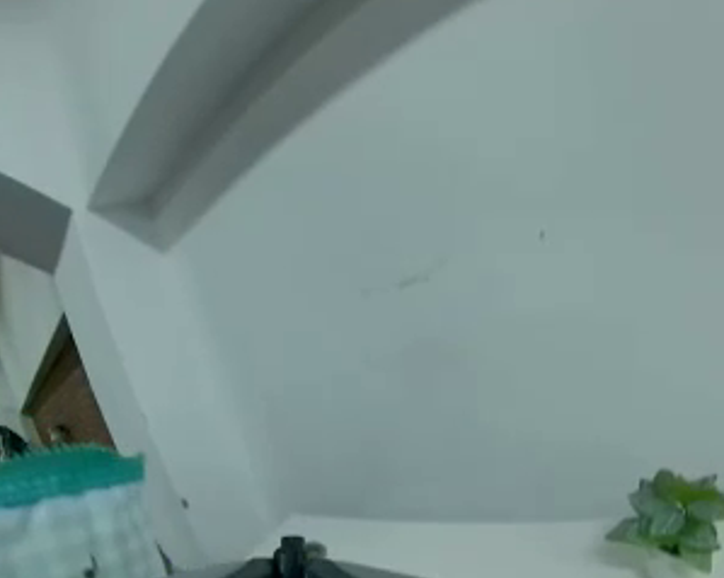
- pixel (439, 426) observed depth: 52.7 centimeters.
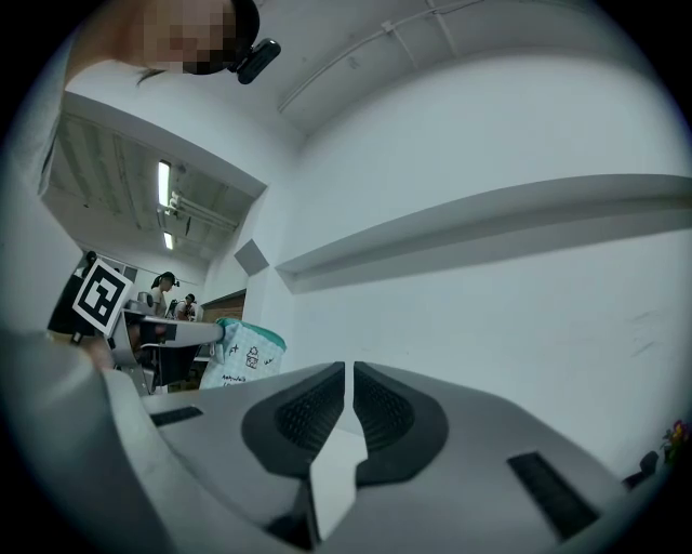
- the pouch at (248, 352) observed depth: 20.0 centimeters.
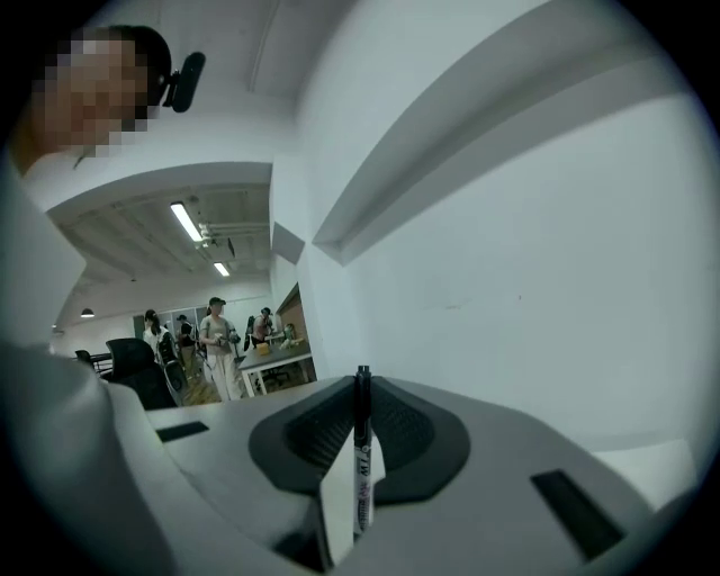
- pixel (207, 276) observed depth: 457.7 centimeters.
